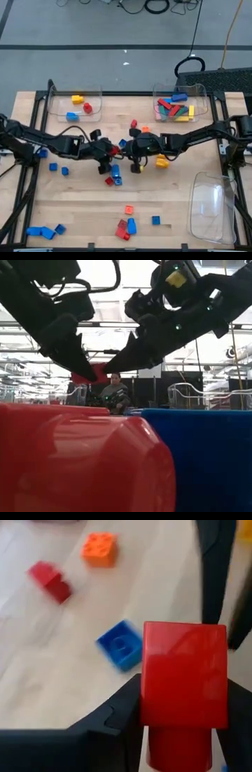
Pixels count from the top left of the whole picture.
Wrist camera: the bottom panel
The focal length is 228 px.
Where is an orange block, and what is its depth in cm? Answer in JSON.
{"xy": [100, 547], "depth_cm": 24.2}
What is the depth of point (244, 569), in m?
0.23
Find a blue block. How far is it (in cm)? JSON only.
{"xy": [119, 645], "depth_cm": 19.3}
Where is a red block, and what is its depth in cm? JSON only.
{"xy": [185, 686], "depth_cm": 8.1}
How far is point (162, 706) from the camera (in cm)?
8.1
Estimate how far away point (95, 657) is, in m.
0.21
